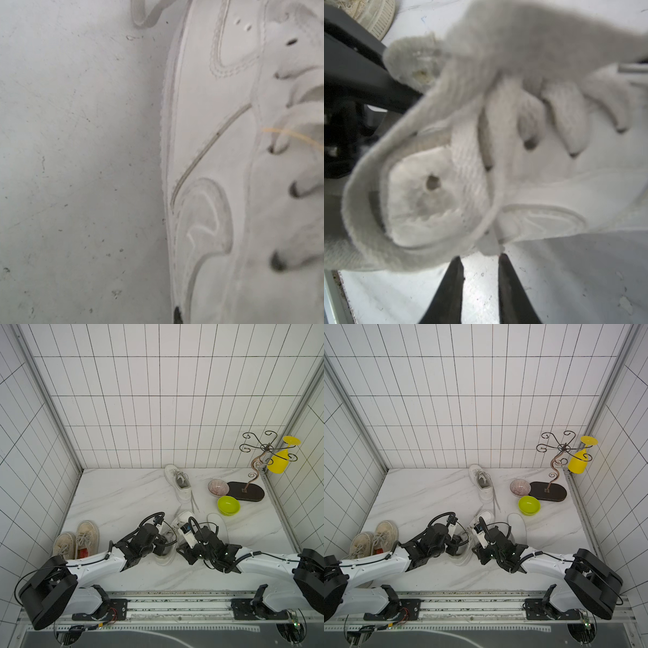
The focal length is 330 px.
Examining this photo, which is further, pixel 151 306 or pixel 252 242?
pixel 151 306

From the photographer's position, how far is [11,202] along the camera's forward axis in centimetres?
16.4

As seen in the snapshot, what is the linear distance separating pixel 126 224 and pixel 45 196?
4.1 cm

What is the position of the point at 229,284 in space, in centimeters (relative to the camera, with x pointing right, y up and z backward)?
(1.4, -2.4, -6.7)

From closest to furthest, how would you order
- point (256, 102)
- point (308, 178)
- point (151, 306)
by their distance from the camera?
point (308, 178)
point (256, 102)
point (151, 306)

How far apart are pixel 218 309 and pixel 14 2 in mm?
197

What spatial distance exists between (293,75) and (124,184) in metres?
0.109

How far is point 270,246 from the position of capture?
6.3 cm

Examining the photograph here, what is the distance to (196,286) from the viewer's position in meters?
0.077

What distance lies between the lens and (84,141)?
0.579 feet

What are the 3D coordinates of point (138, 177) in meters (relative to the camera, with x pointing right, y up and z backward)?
(-0.011, -0.007, -0.174)

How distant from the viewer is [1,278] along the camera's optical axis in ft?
0.504

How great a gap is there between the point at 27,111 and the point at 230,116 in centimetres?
12.4

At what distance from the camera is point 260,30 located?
0.100 metres

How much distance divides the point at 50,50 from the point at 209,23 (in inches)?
4.25

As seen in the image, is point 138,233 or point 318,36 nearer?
point 318,36

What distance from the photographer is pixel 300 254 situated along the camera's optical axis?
0.196 feet

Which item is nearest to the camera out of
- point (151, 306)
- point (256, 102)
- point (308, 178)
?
point (308, 178)

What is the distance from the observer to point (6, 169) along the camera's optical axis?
0.551 feet

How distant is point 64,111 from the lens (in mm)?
180

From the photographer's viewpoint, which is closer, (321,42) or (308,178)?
(308,178)

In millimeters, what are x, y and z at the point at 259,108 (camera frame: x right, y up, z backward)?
(26, 13, -83)

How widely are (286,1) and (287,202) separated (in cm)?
6.7
